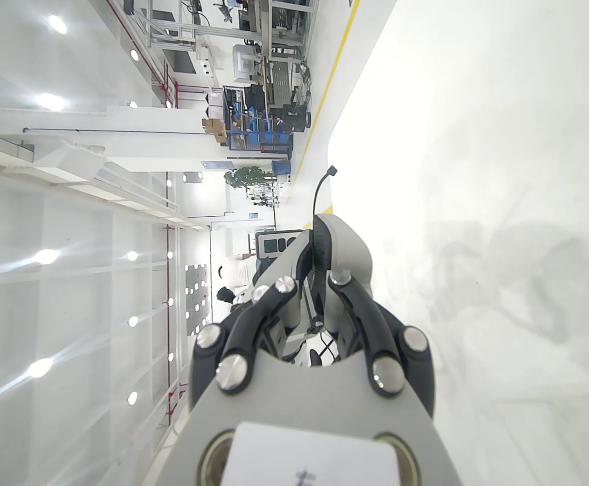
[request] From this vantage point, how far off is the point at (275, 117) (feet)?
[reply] 12.1 ft
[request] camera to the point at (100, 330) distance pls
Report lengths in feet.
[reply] 14.1 ft
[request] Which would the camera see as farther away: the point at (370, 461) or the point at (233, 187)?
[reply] The point at (233, 187)
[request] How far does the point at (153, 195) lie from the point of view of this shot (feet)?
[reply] 19.8 ft
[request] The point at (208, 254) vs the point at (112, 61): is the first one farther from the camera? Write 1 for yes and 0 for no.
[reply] 1
